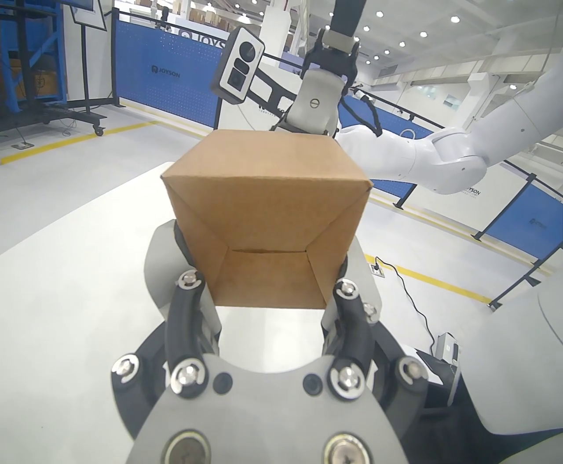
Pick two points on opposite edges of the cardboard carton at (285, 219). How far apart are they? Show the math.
Actual size ≈ 8.2 cm
Endpoints: (176, 216), (358, 222)
Size in pixels = √((358 - 176)² + (222 - 216)²) = 182 px
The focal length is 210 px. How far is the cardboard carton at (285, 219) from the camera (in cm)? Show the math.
Distance from the camera = focal length · actual size / size in pixels = 210 · 8.2 / 182 = 9.5 cm
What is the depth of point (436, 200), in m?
3.107
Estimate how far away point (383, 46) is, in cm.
484.3
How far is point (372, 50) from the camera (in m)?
4.996
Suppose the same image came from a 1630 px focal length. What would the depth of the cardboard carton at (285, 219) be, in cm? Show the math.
Distance from the camera = focal length · actual size / size in pixels = 1630 · 8.2 / 182 = 73.4 cm
